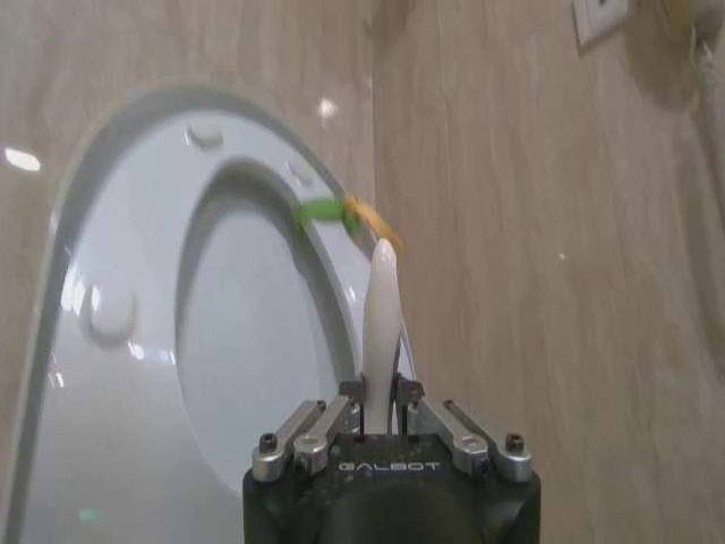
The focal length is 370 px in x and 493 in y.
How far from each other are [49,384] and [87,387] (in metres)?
0.022

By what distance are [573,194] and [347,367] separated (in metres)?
0.477

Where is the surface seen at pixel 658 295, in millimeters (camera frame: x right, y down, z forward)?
(436, 21, 537)

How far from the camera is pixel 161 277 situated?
33.4cm

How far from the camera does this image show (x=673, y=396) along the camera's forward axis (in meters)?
0.516

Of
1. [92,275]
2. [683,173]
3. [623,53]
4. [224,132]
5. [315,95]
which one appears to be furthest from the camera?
[315,95]

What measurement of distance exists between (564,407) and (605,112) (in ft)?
1.255

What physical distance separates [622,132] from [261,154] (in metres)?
0.574

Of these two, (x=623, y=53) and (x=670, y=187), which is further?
(x=623, y=53)

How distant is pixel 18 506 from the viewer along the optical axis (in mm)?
233

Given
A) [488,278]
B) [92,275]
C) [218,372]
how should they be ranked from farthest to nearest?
[488,278] → [218,372] → [92,275]

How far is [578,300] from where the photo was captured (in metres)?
0.619

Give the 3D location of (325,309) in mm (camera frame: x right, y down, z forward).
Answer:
(-53, 33, 478)

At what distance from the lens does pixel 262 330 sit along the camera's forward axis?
436mm

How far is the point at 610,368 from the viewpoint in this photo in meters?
0.576

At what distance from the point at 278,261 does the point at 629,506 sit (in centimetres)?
58.3

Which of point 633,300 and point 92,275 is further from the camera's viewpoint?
point 633,300

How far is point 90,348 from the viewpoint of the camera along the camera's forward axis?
27.5 cm

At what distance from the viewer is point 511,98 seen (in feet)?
2.472

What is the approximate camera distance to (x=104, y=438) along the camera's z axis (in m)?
0.262

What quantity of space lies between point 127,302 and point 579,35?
76.7 centimetres

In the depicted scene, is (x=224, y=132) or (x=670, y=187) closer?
(x=224, y=132)

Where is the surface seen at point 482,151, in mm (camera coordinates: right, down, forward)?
(253, -205, 794)
